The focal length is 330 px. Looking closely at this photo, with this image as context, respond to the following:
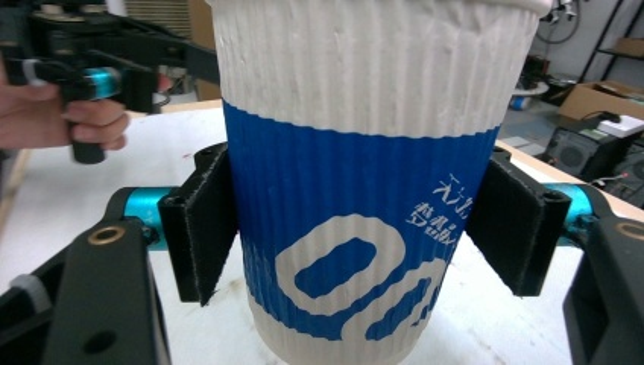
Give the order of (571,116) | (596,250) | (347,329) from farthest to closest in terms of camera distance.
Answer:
1. (571,116)
2. (347,329)
3. (596,250)

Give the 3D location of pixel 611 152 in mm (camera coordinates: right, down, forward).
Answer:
(1130, -113, 1281)

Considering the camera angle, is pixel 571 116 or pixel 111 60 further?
pixel 571 116

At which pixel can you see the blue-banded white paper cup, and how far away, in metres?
(357,199), 0.067 metres

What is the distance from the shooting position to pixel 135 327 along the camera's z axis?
0.154 ft

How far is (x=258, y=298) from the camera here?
3.79 inches

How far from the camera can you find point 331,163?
0.064 m

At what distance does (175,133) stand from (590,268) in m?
0.419

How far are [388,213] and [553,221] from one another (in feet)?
0.118

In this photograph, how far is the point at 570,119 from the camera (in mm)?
2201

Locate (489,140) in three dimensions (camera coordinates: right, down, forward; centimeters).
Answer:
(3.7, -0.9, 7.3)

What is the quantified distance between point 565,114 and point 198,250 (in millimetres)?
2777

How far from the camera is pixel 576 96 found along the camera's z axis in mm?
2162

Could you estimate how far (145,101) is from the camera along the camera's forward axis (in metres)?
0.177

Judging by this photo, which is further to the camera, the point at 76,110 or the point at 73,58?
the point at 76,110

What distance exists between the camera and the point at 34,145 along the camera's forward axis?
25.3 cm

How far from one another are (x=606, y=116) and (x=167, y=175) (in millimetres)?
1707

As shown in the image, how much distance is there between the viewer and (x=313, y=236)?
0.074 m
